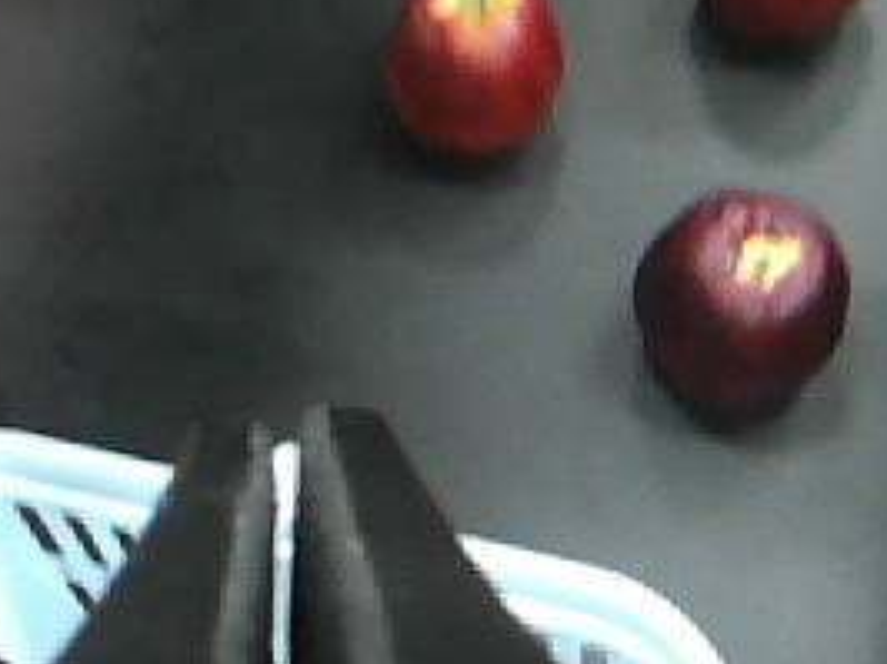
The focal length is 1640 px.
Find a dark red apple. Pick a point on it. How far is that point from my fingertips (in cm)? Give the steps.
Where the fingertips would meet: at (279, 527), depth ≈ 12.0 cm
Dark red apple: at (478, 45), depth ≈ 65.8 cm
Ahead = object depth - fingertip depth = 65.8 - 12.0 = 53.8 cm
Right of the fingertips ≈ 8.1 cm
Down from the fingertips ≈ -5.9 cm
Total distance = sqrt(ahead^2 + right^2 + down^2) = sqrt(53.8^2 + 8.1^2 + (-5.9)^2) = 54.7 cm
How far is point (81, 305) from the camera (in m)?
0.711
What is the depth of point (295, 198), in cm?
71.9
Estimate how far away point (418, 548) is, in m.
0.095
